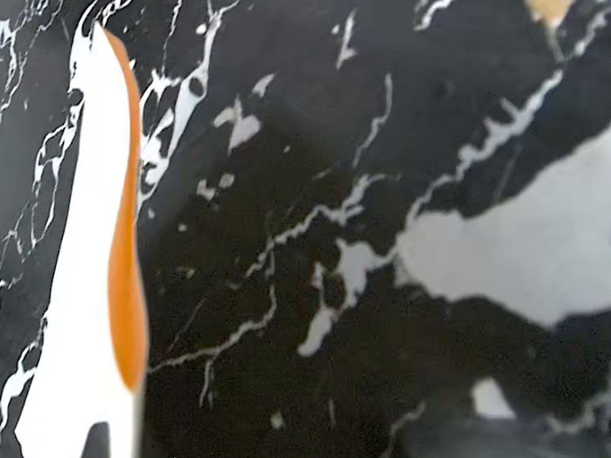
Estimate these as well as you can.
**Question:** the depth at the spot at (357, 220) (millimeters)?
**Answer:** 127 mm

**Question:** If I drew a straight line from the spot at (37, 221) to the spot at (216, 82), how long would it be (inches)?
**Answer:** 3.6 in

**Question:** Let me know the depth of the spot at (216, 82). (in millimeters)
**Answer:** 151 mm

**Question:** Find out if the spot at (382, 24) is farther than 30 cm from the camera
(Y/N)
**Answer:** N

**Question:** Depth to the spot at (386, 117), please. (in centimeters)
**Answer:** 12.6 cm

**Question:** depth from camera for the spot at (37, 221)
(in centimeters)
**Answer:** 19.1 cm

